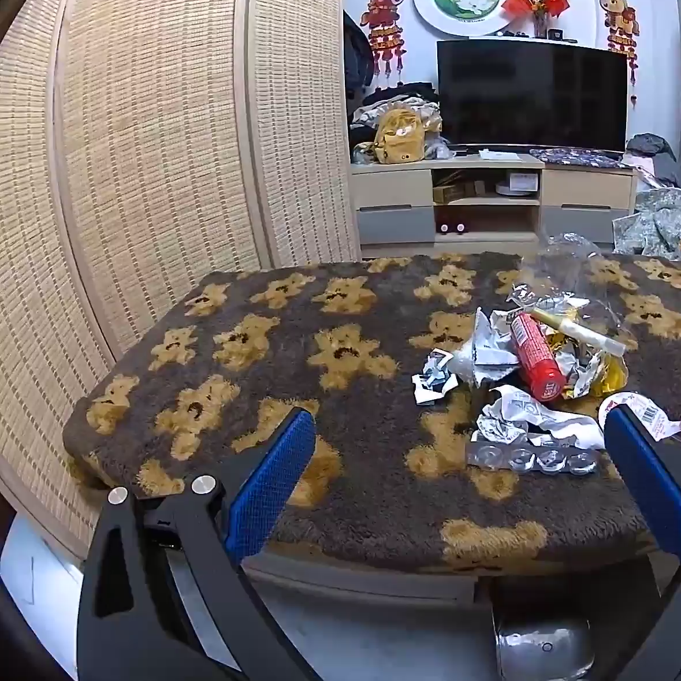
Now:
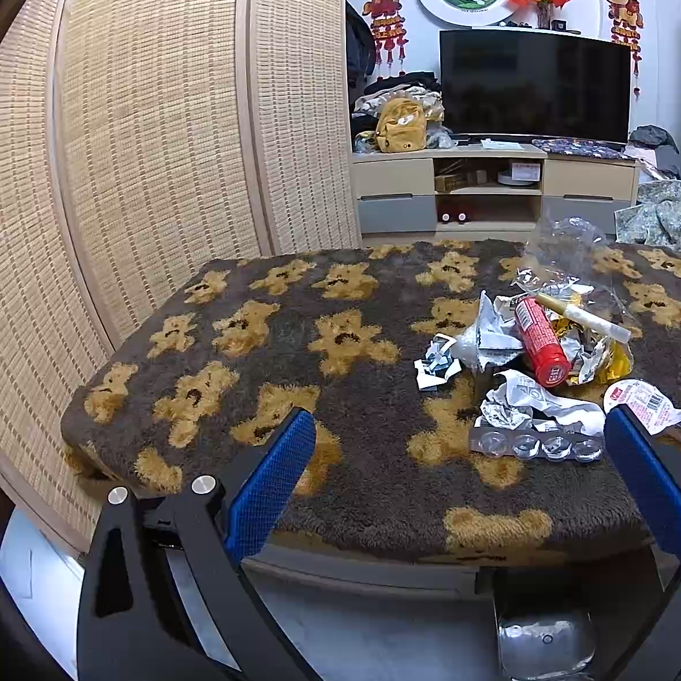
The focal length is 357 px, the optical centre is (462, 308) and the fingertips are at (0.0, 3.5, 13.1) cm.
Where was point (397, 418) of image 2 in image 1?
[395, 432]
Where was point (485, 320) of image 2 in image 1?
[481, 335]
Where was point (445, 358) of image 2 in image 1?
[442, 373]
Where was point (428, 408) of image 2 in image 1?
[425, 422]
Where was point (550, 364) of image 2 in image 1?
[545, 379]
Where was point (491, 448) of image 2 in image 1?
[487, 462]
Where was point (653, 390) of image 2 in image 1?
[648, 402]
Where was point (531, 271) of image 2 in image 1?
[526, 286]
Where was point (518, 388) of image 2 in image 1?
[513, 403]
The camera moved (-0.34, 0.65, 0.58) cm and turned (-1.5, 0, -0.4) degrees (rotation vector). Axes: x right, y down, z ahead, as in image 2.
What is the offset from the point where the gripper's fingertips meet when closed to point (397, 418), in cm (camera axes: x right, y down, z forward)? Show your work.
Match in image 1: (395, 432)
Lens distortion: small
With the camera's turn undone = (395, 432) rotated by (1.5, 0, 0.4) degrees = (395, 421)
Disparity in y = 421 − 418 = 3 px, too small to triangulate
Depth by eye ≈ 31.5 cm
Right of the camera ≈ -6.0 cm
Down from the camera ≈ 10.2 cm
From the fingertips = (right, down, depth) − fingertips = (-6.0, 10.2, 31.5) − (0.0, 3.5, 13.1) = (-6.0, 6.7, 18.4) cm
Between the fingers? no
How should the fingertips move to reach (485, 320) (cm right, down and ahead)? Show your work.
Match in image 1: (481, 335)
Lens distortion: small
With the camera's turn undone = (481, 335) rotated by (1.5, 0, 0.4) degrees = (481, 326)
Disparity in y = 326 − 320 = 6 px, too small to triangulate
Depth by eye ≈ 32.3 cm
Right of the camera = (x − centre x) × depth / focal length = (485 − 462) × 32.3 / 357 = 2.1 cm
Down from the camera = (y − centre y) × depth / focal length = (320 − 308) × 32.3 / 357 = 1.1 cm
From the fingertips = (right, down, depth) − fingertips = (2.1, 1.1, 32.3) − (0.0, 3.5, 13.1) = (2.1, -2.4, 19.2) cm
Between the fingers? no
